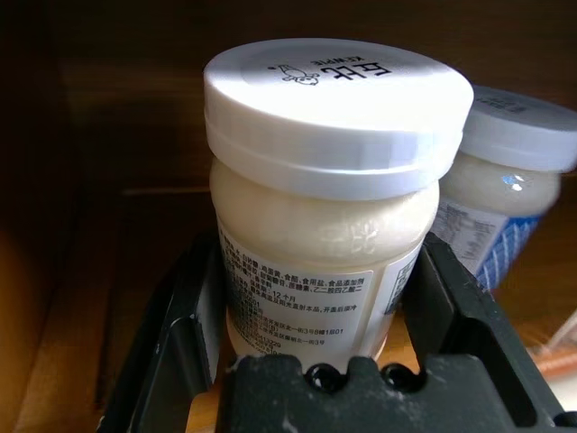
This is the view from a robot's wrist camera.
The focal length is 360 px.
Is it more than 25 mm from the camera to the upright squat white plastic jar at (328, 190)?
yes
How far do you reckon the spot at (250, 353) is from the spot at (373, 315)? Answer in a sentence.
From the spot at (250, 353) to the spot at (373, 315) it is 34 mm.
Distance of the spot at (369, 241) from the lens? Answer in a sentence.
The spot at (369, 241) appears at a camera distance of 65 mm.
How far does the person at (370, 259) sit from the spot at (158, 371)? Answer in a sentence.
I can't find the person in this picture.
